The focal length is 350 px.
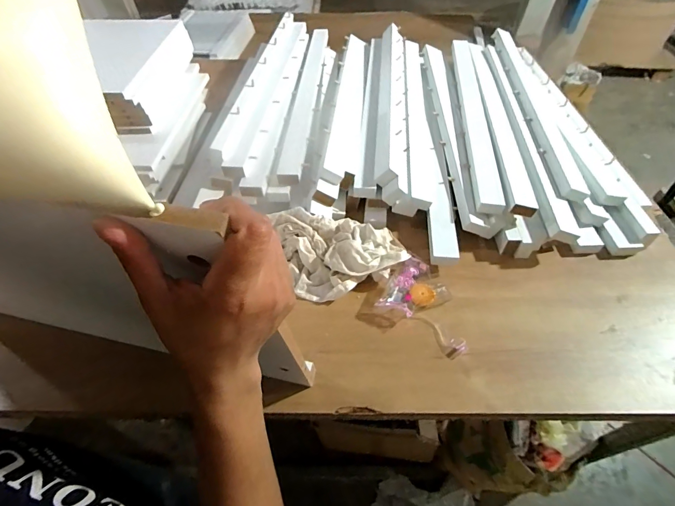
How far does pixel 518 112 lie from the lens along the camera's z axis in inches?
34.44

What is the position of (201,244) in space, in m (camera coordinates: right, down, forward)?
(-0.073, -0.004, 0.189)

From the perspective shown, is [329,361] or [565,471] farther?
[565,471]

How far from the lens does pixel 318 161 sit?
2.494 ft

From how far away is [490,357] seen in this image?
55.9 cm

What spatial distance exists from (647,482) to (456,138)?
1.370m

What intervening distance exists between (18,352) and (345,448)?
0.932 meters

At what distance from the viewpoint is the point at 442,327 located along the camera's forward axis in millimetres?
592

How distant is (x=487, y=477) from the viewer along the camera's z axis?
998 mm

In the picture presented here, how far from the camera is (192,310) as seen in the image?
20.2cm

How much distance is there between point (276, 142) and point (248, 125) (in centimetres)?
6.9

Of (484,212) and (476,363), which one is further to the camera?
(484,212)

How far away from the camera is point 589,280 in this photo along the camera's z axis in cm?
64.6

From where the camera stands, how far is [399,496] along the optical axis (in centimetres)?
114.7

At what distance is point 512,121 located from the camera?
86.2cm

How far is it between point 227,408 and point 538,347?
1.711 ft

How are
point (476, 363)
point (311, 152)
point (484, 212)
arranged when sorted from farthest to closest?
point (311, 152) > point (484, 212) > point (476, 363)

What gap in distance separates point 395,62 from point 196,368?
1063mm

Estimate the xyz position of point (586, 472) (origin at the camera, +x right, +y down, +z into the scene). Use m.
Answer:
(0.837, 0.738, 1.193)

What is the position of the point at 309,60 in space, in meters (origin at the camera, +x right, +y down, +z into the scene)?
(-0.086, -0.584, 1.077)

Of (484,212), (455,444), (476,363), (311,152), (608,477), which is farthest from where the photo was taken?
(608,477)

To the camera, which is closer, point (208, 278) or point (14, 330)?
point (208, 278)

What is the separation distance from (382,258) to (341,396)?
0.241 metres
